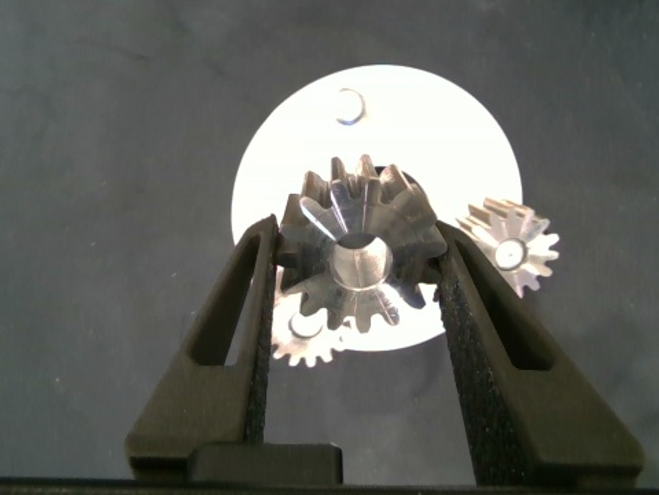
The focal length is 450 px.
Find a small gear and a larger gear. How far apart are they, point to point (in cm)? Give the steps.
Small gear: pixel (504, 226), depth ≈ 18.8 cm
Larger gear: pixel (359, 222), depth ≈ 10.4 cm
Difference in the image plane ≈ 6.9 cm
Depth difference = 18.8 − 10.4 = 8.4 cm
Total distance = √(difference in the image plane² + depth difference²) = √(6.9² + 8.4²) = 10.9 cm
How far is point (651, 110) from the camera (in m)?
0.211
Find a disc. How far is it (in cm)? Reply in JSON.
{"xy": [389, 112], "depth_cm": 20.1}
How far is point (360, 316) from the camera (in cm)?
11.4
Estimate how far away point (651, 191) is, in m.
0.221
